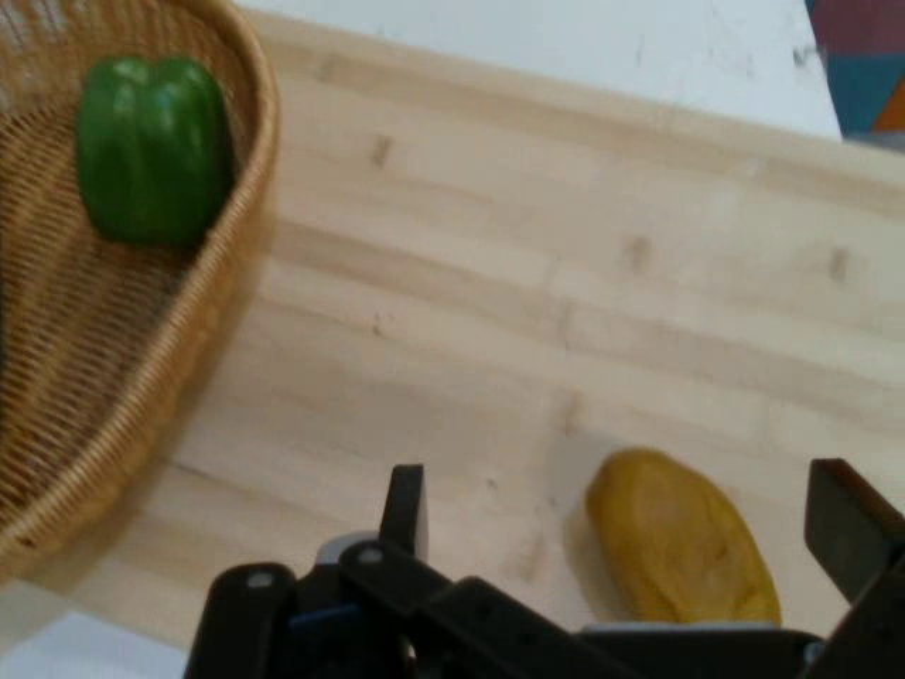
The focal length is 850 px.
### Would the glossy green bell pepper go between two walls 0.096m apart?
yes

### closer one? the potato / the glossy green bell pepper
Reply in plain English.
Between the potato and the glossy green bell pepper, the one more in the foreground is the potato.

